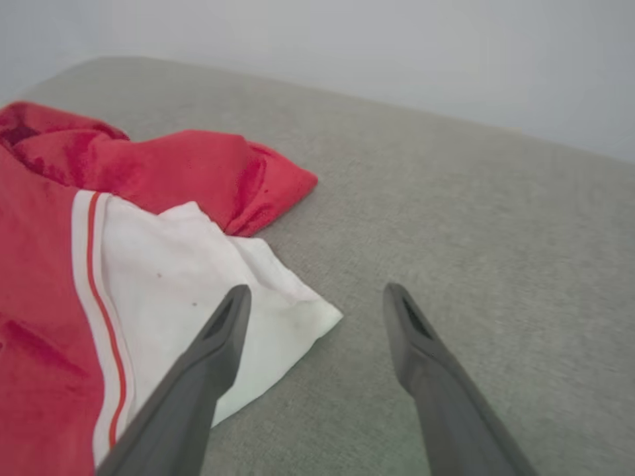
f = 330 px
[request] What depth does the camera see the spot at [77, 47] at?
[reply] 73.8 centimetres
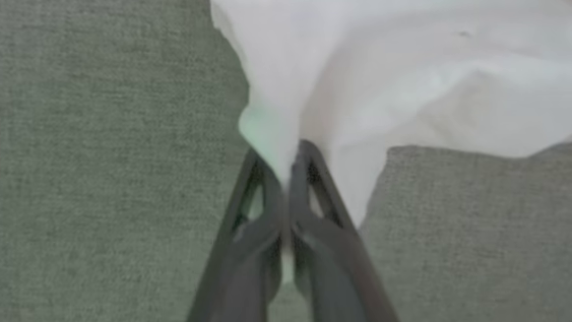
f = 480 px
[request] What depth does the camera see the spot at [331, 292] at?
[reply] 7.3 centimetres
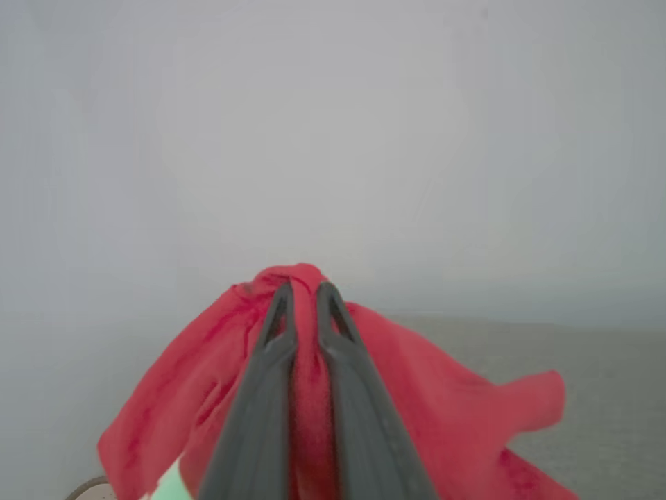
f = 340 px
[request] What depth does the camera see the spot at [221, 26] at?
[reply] 39.2 centimetres
